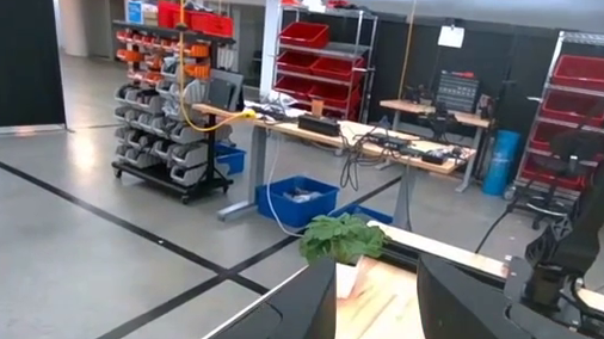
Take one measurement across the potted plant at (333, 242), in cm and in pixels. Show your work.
Physical size: about 9.6 cm
Opposite edges: (309, 223), (357, 261)
Size in pixels = sqrt((357 - 309)^2 + (261 - 223)^2) = 61 px
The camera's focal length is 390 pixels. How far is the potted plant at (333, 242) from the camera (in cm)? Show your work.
Depth = focal length * physical size / size in pixels = 390 * 9.6 / 61 = 61.4 cm
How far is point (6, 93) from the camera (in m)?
3.71
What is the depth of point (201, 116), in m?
2.75
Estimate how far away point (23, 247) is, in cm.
212.5
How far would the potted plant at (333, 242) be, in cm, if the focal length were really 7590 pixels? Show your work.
Depth = focal length * physical size / size in pixels = 7590 * 9.6 / 61 = 1194.5 cm
